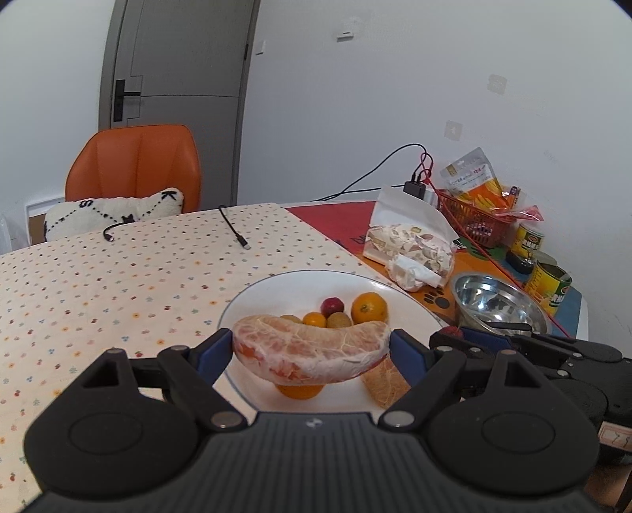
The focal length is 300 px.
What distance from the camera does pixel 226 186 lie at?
6.017 feet

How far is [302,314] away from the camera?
0.990 ft

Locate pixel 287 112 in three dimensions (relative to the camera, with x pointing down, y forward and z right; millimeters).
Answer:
(-740, 1305, -127)

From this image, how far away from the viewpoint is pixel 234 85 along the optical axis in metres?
1.518

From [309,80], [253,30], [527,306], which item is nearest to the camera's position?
[527,306]

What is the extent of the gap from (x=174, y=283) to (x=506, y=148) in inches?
31.99

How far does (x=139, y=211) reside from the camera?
2.413 ft

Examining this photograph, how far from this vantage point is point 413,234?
0.421m

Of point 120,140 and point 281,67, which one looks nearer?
point 120,140

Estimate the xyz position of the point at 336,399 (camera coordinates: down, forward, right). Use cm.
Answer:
(11.0, 22.1, 1.8)

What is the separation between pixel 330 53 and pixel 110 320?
4.068 feet

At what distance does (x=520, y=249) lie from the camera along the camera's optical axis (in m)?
0.572

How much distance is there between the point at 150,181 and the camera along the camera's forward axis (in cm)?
81.5

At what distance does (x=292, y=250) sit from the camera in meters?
0.453

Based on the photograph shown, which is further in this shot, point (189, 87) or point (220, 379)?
point (189, 87)

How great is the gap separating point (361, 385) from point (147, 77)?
5.696ft

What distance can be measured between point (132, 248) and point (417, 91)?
894mm

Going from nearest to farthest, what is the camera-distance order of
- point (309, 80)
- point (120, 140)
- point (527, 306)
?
1. point (527, 306)
2. point (120, 140)
3. point (309, 80)

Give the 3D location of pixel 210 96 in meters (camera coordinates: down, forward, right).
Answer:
(-0.991, 1.469, -0.612)

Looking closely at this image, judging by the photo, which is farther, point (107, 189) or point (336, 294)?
point (107, 189)

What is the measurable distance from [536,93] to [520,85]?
0.051m

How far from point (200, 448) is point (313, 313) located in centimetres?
23.2

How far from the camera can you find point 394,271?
1.334 feet
